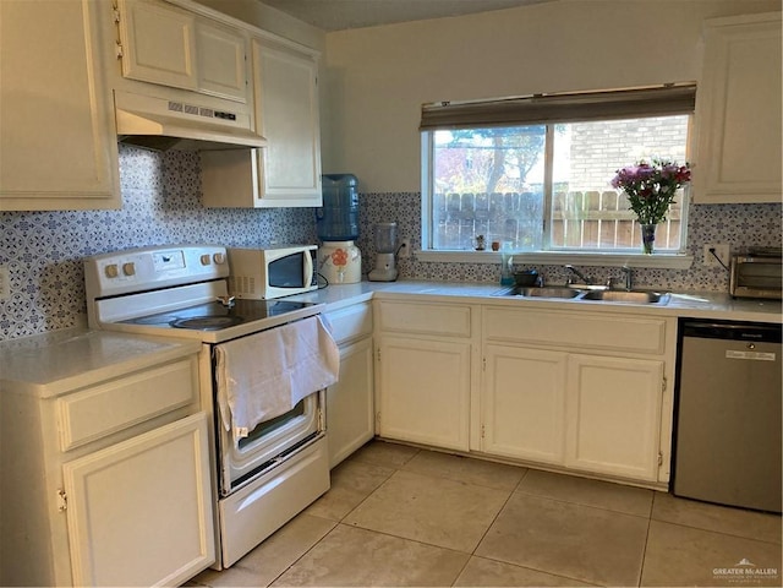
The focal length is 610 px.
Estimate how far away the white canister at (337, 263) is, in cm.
345.9
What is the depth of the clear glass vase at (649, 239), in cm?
309.8
